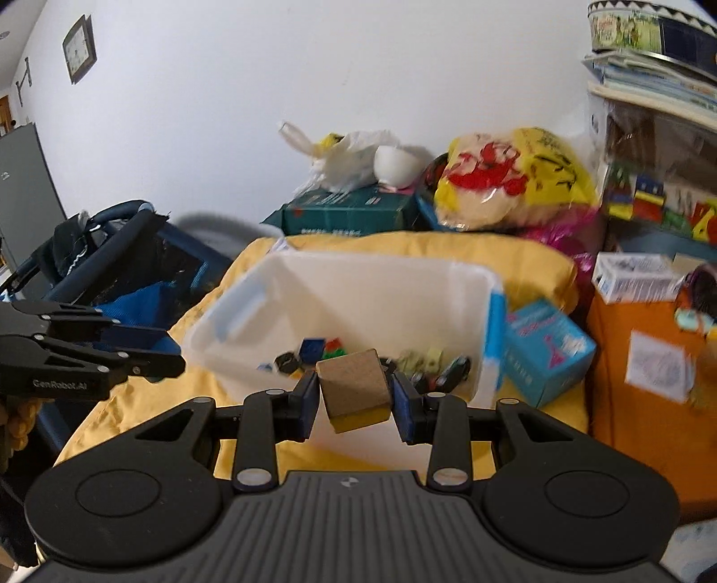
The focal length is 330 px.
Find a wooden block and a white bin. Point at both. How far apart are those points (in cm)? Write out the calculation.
Wooden block: pixel (354, 390), depth ≈ 12.8 cm
White bin: pixel (466, 287), depth ≈ 32.1 cm
Gap in the image plane ≈ 12.2 cm
Depth gap = 32.1 − 12.8 = 19.3 cm
Straight-line distance = √(gap in the image plane² + depth gap²) = √(12.2² + 19.3²) = 22.8 cm
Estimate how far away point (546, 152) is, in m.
0.407
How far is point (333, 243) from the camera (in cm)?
60.0
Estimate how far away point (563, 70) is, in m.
0.423
